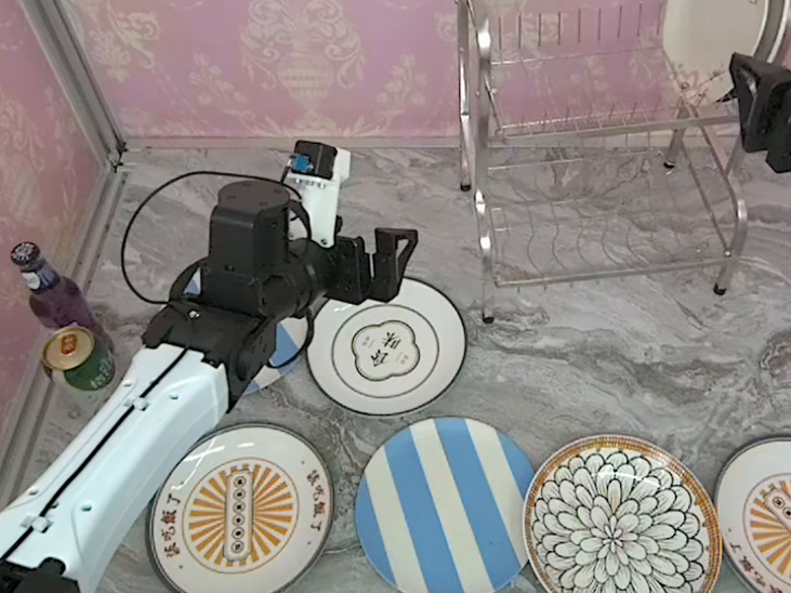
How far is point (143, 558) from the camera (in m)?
0.843
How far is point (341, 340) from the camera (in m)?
1.016
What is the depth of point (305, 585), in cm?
82.4
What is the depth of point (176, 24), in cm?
111.1
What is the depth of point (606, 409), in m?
0.961
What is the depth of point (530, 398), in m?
0.965
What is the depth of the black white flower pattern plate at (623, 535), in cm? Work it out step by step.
Edges: (524, 535), (722, 535)
Real size ≈ 20.5 cm
Apparent size = 722 - 524 = 198 px
Focal length ≈ 800 px
Distance from the camera = focal length × real size / apparent size = 800 × 20.5 / 198 = 82.8 cm
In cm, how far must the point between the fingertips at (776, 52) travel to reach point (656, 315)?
48.5
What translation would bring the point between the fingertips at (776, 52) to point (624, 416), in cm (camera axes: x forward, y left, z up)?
32.3, 4.9, -36.3
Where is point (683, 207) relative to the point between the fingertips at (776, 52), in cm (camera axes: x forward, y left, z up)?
50.0, -7.1, -11.3
